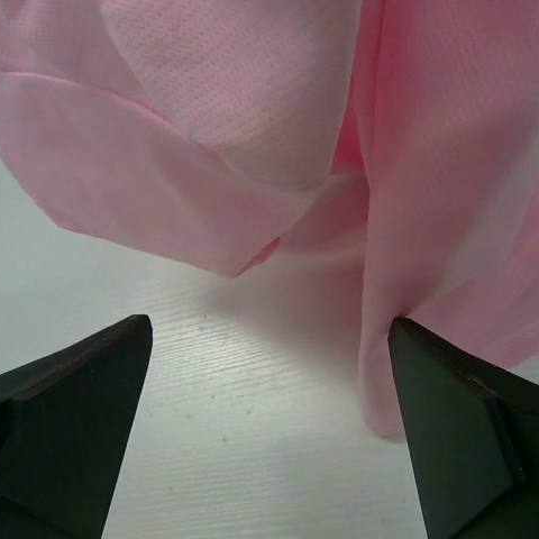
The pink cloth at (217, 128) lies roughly 7.1 centimetres from the fingertips.
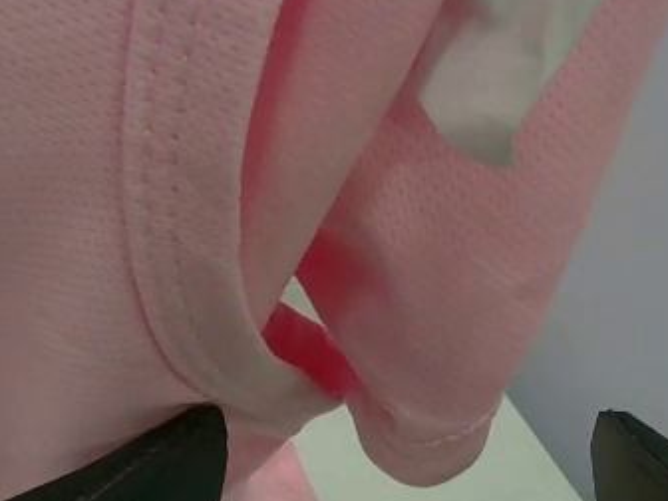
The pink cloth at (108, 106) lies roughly 8.1 centimetres from the fingertips.
